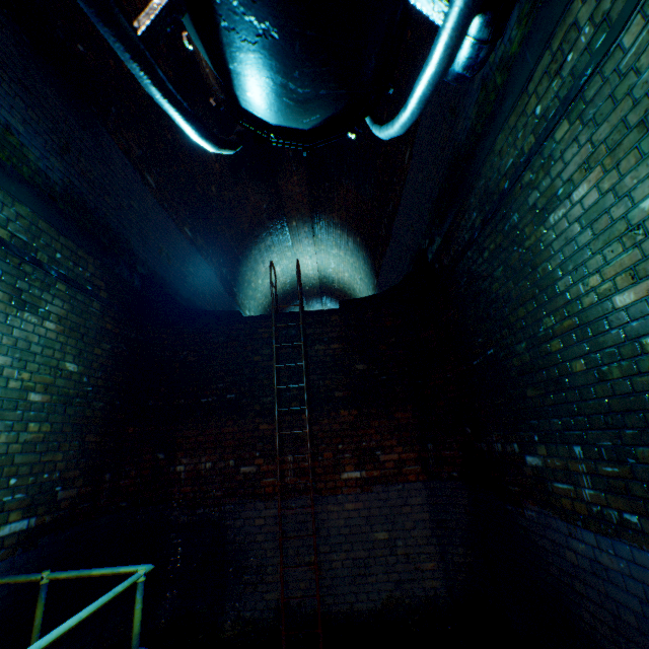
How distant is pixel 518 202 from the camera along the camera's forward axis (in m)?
2.71

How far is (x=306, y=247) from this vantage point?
12.2 metres

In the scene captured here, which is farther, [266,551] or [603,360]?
[266,551]

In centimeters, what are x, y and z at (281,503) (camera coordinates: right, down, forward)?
(-59, 245, 444)

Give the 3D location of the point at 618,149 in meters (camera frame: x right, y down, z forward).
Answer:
(1.62, -0.96, 1.79)

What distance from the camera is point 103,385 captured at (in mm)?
4125

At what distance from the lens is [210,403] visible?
4.91 metres

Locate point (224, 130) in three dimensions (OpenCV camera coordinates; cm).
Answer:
(-218, -425, 709)

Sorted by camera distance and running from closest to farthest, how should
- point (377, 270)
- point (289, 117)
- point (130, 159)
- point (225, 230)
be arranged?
point (289, 117)
point (130, 159)
point (225, 230)
point (377, 270)

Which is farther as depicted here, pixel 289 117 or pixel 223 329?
pixel 223 329

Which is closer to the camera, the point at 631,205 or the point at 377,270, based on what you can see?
the point at 631,205

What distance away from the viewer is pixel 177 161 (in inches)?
257

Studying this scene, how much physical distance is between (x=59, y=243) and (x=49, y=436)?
6.80 ft

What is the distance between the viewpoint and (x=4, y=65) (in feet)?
10.3

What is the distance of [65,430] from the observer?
11.4 ft

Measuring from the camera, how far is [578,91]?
2.00 metres

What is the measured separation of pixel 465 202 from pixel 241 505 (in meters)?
4.80

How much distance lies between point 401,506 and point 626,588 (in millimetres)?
2658

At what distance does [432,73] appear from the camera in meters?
0.58

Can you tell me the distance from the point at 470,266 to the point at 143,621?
228 inches

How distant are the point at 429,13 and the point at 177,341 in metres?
5.38

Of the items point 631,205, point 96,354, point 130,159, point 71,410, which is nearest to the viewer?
point 631,205

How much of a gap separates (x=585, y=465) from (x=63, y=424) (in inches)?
187
